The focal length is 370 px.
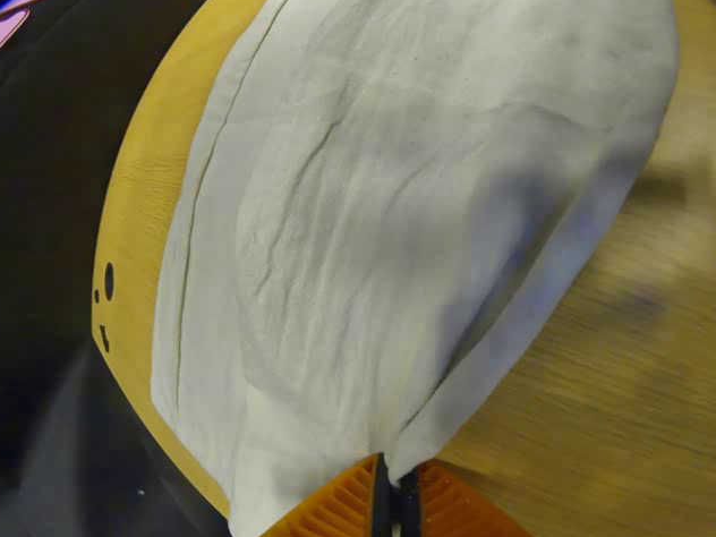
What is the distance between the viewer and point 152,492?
16.58 inches

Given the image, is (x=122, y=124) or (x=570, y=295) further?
(x=122, y=124)

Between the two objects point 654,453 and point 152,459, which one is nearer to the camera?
point 654,453

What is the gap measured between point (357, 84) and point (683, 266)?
0.159 metres

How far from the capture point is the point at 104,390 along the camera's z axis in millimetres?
477

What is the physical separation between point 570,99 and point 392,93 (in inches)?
2.96

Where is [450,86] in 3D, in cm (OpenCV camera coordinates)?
(3.4, -8.4, 12.5)

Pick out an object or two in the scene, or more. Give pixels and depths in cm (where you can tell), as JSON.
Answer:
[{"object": "bench", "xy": [695, 340], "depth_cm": 7.3}, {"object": "trousers", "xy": [399, 205]}]

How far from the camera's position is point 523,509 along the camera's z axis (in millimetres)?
101

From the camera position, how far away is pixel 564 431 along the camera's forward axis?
0.321 ft

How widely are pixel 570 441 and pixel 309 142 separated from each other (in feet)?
0.598

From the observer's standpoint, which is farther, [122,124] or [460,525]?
[122,124]

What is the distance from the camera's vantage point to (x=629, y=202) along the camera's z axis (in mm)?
89

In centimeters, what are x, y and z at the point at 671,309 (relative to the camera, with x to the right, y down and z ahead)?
(9.5, 1.2, 8.0)

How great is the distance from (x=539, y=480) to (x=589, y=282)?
0.280ft

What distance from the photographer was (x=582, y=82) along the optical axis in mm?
90

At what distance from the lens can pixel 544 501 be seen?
3.80 inches

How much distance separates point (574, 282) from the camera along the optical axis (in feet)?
0.335
